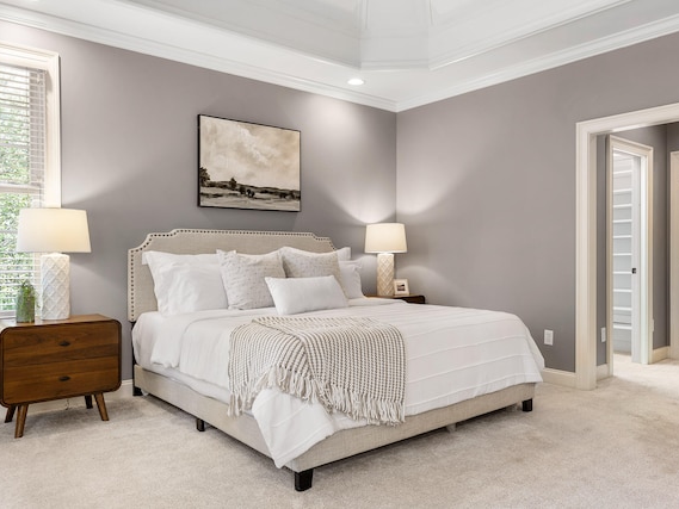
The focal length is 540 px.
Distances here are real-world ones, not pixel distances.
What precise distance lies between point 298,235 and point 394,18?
2019 mm

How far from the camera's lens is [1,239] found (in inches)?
139

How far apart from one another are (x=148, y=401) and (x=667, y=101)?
412 cm

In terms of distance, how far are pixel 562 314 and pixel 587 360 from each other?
0.40 meters

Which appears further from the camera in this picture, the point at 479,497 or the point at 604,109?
the point at 604,109

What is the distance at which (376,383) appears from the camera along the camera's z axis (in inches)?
101

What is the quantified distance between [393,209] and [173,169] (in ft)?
7.80

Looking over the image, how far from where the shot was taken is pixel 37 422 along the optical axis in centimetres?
334

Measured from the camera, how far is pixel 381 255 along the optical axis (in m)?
5.23

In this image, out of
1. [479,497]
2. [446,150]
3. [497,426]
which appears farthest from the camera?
[446,150]

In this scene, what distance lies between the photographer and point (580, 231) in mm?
4102

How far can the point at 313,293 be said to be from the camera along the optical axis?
12.0ft

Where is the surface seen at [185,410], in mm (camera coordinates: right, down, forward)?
(-919, 934, 3239)

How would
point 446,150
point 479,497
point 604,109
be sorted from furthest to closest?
point 446,150 → point 604,109 → point 479,497

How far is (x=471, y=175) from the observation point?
4918 millimetres

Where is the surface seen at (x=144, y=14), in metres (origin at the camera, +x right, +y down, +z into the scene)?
(-1.27, -1.57, 3.56)

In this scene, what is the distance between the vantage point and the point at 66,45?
146 inches

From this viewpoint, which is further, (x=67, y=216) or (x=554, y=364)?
(x=554, y=364)

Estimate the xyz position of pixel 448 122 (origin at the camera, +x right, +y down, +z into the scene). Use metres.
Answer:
(1.04, -1.27, 5.14)

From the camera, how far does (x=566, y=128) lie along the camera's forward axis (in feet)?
13.8

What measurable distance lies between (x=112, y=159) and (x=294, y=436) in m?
2.63

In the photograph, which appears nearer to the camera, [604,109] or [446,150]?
[604,109]

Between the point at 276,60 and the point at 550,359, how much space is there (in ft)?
10.8
